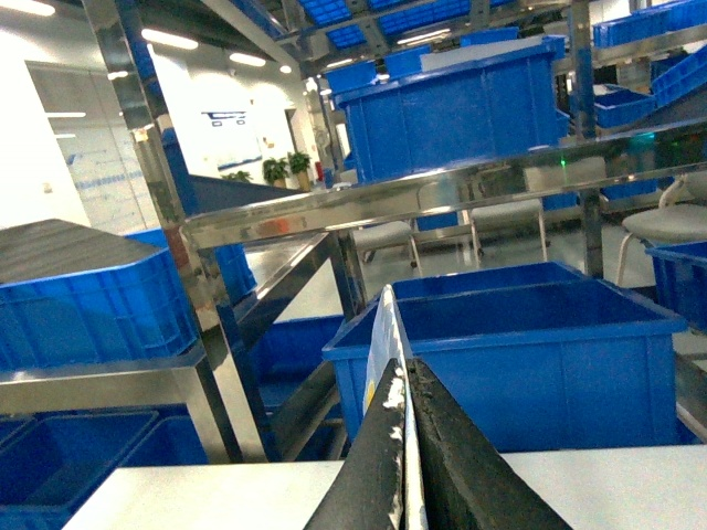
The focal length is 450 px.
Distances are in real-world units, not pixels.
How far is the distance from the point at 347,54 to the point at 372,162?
0.468 meters

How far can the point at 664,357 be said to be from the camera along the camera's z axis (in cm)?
55.2

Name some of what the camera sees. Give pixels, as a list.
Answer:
- bag [386,325]

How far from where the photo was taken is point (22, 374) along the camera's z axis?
0.750 metres

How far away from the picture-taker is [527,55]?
0.679m

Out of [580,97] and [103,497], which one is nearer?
[103,497]

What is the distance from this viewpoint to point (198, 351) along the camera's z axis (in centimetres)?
68.1

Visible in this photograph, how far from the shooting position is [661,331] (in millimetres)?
538

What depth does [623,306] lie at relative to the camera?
2.285 feet

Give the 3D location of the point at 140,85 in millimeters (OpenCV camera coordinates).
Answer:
(-257, -216, 505)

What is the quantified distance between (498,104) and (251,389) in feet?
1.907

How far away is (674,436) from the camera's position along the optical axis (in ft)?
1.843

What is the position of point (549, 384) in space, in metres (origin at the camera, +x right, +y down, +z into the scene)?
(0.244, 0.149, 0.589)

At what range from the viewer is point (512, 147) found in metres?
0.712

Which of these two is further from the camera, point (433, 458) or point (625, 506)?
point (625, 506)

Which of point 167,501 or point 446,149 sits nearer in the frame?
point 167,501

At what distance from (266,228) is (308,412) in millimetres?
494

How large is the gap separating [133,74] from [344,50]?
0.704 metres
